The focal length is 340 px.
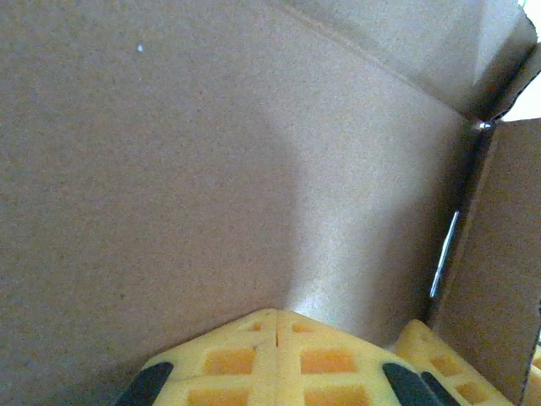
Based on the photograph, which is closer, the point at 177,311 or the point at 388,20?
the point at 177,311

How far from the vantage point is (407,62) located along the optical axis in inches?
4.21

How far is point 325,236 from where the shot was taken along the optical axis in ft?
0.336

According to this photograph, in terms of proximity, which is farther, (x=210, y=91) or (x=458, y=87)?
(x=458, y=87)

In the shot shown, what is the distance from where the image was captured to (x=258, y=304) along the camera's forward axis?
92 mm

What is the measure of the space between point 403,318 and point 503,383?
67 mm

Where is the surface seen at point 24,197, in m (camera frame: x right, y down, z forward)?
(-0.036, -0.001, 0.049)

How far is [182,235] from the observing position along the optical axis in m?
0.070

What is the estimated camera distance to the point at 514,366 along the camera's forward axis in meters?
0.113

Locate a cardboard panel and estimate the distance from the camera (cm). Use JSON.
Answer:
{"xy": [169, 168], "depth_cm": 6.4}

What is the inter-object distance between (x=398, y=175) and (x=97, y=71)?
106mm

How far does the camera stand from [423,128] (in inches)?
5.06

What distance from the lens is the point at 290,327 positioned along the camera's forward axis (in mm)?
80

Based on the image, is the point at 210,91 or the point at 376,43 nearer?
the point at 210,91

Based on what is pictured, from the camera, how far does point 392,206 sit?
129mm

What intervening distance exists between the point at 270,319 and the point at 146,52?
6.4 cm

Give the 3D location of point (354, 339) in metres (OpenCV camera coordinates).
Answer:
(0.019, 0.030, 0.074)

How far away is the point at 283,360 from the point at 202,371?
0.016 meters
